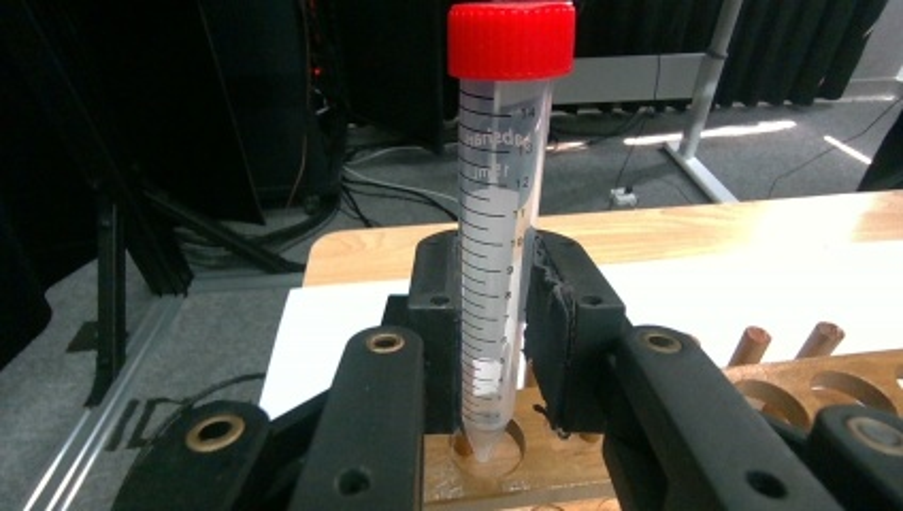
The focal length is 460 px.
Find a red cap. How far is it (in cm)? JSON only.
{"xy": [510, 37], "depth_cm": 6.6}
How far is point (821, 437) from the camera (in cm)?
5.8
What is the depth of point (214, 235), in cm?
119.9
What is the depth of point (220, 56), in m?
1.084
